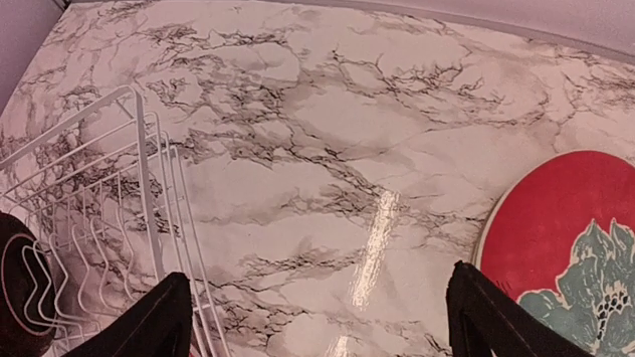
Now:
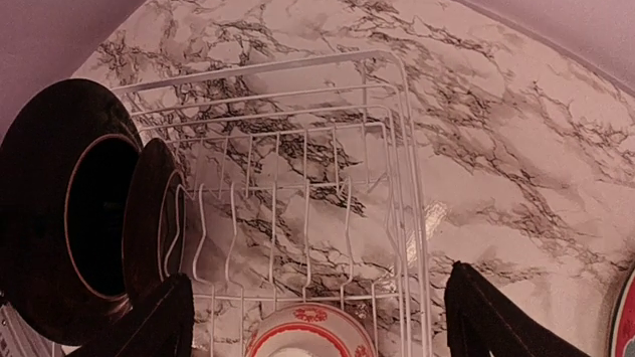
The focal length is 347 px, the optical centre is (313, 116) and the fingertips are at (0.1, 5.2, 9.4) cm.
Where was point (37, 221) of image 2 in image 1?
out of view
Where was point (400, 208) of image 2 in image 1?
[208, 221]
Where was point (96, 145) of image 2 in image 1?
out of view
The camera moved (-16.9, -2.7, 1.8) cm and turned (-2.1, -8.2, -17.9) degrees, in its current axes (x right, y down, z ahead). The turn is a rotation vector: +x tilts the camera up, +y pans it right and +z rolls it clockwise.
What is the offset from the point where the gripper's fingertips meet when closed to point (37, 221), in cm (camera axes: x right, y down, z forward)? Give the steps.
In image 1: out of view, so can't triangulate
Estimated depth ≈ 15.9 cm
Right of the camera ≈ -16.9 cm
Down from the camera ≈ 6.4 cm
Offset = (right, down, depth) - fingertips = (-16.9, 6.4, 15.9) - (0.1, 5.2, 9.4) = (-17.0, 1.2, 6.5) cm
Would closing now pinch that exact spot? no
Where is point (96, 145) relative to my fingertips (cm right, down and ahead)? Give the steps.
In image 1: out of view, so can't triangulate
Estimated depth ≈ 22.1 cm
Right of the camera ≈ -15.9 cm
Down from the camera ≈ 2.1 cm
Offset = (right, down, depth) - fingertips = (-15.9, 2.1, 22.1) - (0.1, 5.2, 9.4) = (-16.0, -3.1, 12.7) cm
Would closing now pinch that exact spot? no
